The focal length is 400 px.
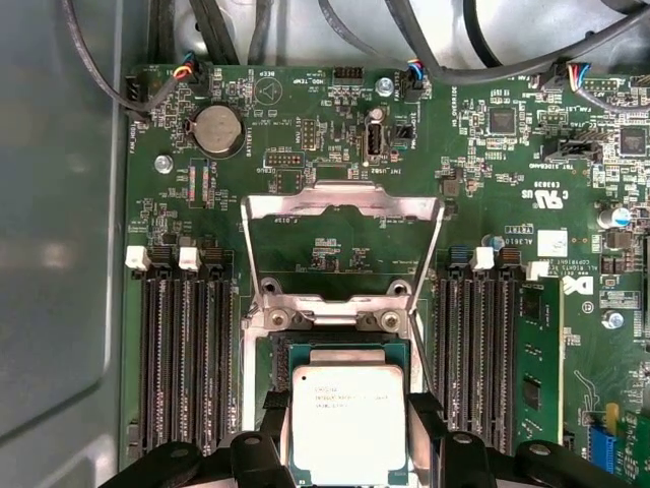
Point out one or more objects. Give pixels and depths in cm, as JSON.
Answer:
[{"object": "cpu", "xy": [348, 422], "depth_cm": 14.1}]

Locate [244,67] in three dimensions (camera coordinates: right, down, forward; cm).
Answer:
(-3.5, -7.9, 17.4)

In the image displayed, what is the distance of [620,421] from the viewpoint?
0.518 ft

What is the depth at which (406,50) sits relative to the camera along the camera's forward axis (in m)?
0.19

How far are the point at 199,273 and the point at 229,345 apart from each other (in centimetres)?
3.2

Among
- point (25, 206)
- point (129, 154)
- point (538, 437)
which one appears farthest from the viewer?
point (129, 154)

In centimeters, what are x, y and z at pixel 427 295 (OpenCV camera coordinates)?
(4.4, 2.0, 17.2)

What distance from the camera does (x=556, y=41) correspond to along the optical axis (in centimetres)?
19.0

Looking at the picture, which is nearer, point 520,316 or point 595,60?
point 520,316

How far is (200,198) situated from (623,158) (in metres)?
0.18

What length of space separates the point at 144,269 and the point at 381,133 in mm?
108

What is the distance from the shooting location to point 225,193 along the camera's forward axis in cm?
17.2

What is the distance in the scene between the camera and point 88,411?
0.494 feet

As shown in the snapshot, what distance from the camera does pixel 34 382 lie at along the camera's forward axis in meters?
0.12

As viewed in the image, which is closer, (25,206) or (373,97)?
(25,206)

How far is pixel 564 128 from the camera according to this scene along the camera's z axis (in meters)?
0.17

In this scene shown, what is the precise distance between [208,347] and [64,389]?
52 millimetres

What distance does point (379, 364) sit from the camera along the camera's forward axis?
147 millimetres
